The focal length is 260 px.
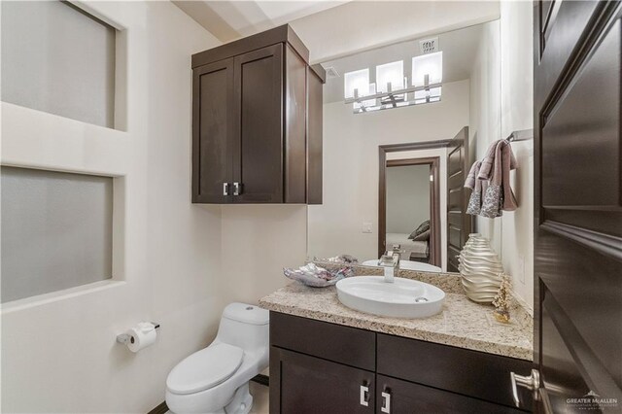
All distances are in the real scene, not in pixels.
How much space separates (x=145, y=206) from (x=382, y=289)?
1514 millimetres

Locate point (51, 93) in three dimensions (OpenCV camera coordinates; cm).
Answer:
(-129, -56, 131)

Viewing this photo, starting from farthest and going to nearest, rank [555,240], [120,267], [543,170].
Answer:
[120,267] > [543,170] > [555,240]

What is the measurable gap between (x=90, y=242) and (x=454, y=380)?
1.88 meters

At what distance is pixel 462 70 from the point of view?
1522 millimetres

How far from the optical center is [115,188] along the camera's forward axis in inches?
61.6

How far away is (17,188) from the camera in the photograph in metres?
1.20

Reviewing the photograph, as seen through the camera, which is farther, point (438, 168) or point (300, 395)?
point (438, 168)

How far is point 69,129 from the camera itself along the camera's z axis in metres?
1.29

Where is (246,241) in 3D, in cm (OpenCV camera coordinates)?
(-53, 28, 217)

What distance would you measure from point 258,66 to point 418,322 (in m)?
1.67

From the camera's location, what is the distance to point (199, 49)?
6.73 ft

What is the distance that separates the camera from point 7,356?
43.6 inches

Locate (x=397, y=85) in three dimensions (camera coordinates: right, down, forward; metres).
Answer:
(0.54, -0.77, 1.67)

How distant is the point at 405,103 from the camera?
5.36 ft

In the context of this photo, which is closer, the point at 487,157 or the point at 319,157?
the point at 487,157

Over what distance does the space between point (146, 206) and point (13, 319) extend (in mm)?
758

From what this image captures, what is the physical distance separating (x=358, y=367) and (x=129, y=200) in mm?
1531

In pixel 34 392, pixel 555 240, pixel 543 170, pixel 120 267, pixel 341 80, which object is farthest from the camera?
pixel 341 80

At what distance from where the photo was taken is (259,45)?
65.2 inches

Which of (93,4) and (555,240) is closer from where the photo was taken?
(555,240)

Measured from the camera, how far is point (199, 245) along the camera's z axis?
207cm

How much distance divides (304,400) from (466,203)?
1.34 meters
